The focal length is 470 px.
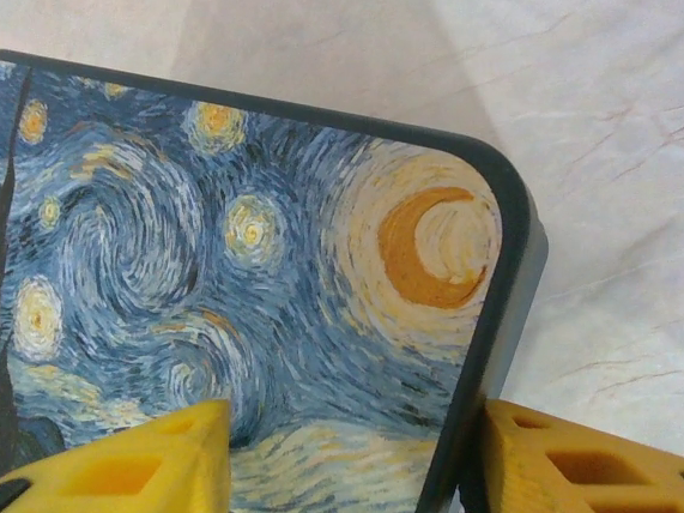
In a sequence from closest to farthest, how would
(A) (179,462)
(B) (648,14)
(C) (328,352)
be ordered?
(A) (179,462) → (C) (328,352) → (B) (648,14)

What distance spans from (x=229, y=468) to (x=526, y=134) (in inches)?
4.73

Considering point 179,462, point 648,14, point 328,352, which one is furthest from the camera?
point 648,14

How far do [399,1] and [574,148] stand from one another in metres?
0.079

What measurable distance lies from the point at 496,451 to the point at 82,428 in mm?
99

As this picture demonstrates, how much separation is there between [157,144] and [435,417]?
0.278 feet

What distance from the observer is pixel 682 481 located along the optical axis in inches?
2.39

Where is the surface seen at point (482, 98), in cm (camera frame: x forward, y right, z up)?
(14.7, 4.4, 5.0)

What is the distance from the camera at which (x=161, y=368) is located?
10.7cm

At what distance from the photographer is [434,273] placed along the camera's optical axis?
0.082 metres

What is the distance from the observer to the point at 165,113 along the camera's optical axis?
4.27 inches

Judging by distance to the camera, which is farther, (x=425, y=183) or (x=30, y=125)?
(x=30, y=125)

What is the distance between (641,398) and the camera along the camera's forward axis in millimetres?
124

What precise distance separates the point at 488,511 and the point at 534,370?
63 mm

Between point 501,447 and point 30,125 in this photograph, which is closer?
point 501,447

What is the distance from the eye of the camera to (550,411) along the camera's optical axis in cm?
13.4

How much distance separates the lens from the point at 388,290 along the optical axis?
0.085 meters

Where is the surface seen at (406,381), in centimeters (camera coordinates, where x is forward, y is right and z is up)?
(8.3, 1.1, -2.2)

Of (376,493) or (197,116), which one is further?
(197,116)

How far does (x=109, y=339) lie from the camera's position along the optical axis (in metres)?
0.115

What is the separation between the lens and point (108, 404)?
4.48 inches

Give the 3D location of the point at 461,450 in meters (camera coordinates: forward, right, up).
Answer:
(0.083, 0.021, -0.034)
